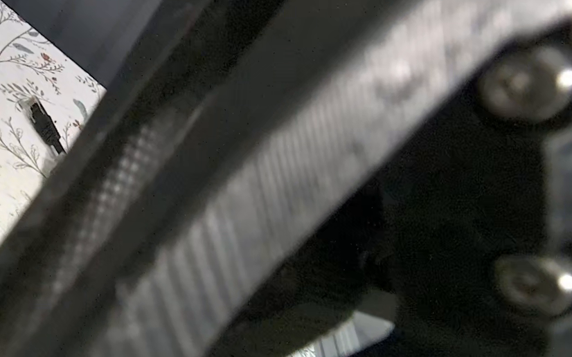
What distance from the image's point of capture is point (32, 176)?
0.315 metres

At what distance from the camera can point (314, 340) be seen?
8.6 centimetres

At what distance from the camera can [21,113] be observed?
0.348m

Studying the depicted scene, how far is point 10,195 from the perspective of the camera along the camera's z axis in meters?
0.285

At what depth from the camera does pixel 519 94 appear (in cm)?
5.3

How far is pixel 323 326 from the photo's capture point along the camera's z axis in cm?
8.6

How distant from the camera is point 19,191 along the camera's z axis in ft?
0.961
